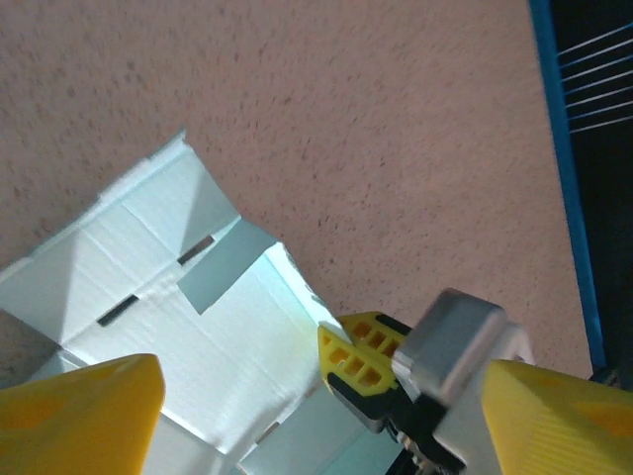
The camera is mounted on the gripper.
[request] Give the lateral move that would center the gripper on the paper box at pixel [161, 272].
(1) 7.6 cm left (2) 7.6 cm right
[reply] (1)
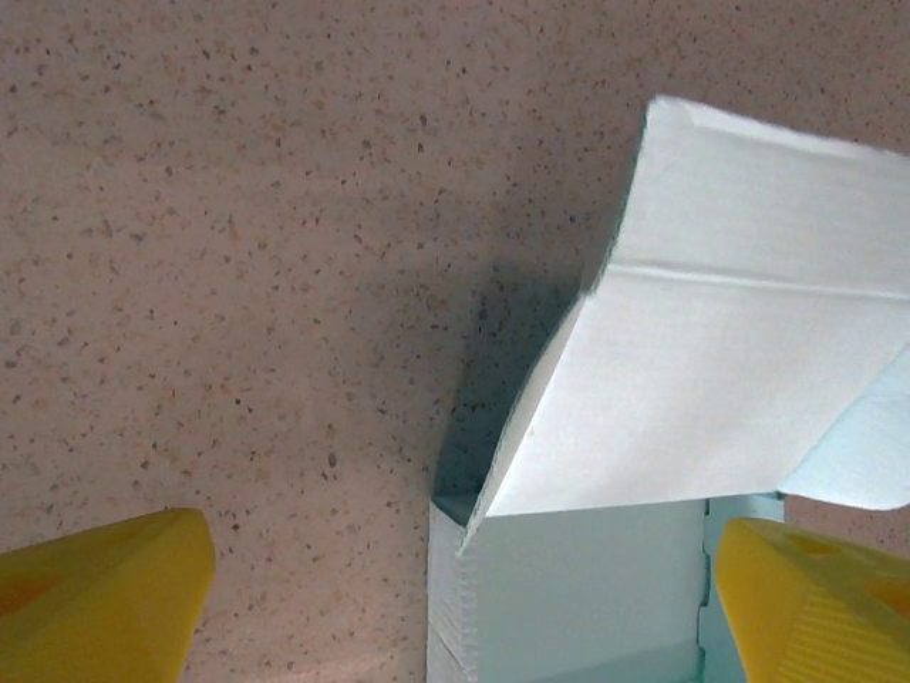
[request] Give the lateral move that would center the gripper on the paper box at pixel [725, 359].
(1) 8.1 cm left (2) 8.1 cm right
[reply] (2)
